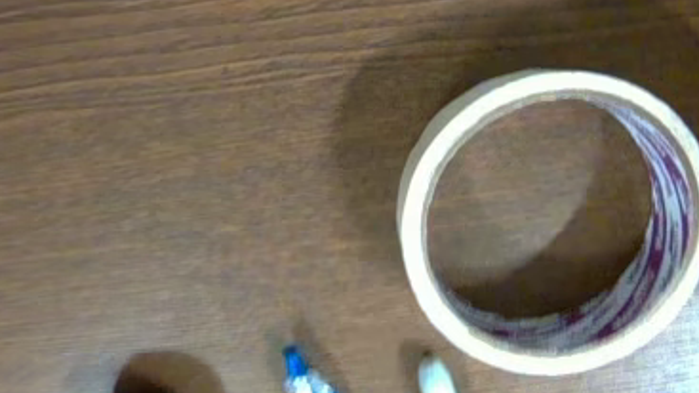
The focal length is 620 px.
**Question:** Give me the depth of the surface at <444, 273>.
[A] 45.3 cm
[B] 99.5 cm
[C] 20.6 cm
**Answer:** C

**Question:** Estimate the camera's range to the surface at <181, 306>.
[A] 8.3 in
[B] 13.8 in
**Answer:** A

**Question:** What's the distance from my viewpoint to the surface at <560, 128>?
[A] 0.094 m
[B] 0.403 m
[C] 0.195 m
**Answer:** C

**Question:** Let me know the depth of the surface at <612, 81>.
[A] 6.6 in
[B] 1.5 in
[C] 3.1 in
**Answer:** A

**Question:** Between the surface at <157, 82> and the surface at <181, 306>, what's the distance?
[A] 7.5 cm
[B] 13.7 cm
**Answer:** A

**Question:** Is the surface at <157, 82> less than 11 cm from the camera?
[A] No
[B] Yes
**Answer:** A

